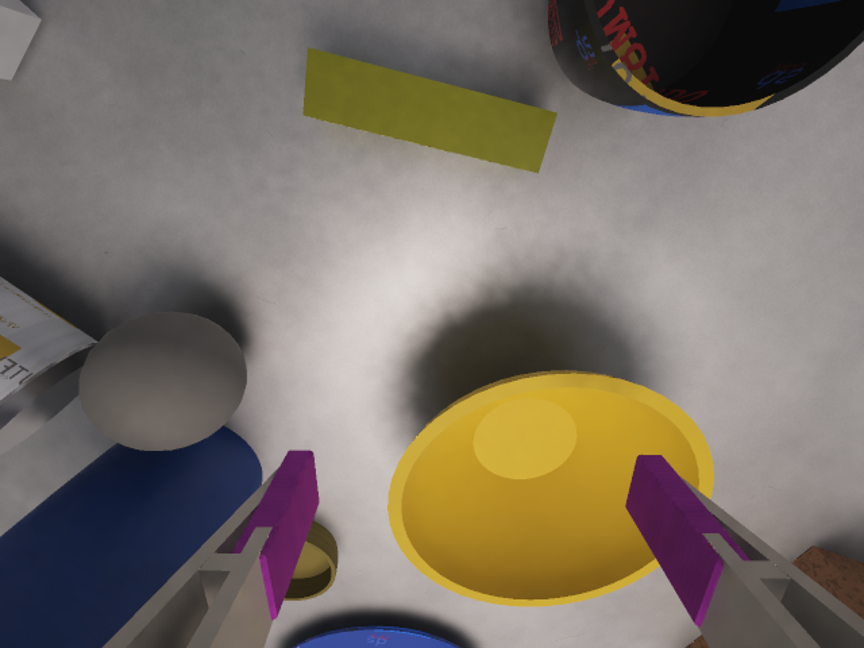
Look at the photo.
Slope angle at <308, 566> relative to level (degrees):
0°
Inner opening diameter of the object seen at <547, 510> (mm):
107 millimetres
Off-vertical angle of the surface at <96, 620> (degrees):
1°
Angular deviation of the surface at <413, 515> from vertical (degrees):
29°
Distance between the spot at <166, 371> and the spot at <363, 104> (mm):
99 millimetres
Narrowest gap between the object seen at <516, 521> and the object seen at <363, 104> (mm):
61 millimetres
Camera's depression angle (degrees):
66°
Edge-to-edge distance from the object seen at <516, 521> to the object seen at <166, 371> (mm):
62 millimetres
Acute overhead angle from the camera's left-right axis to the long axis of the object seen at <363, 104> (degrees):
13°
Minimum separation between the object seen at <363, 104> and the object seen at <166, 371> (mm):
77 millimetres
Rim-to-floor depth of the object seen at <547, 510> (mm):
37 millimetres
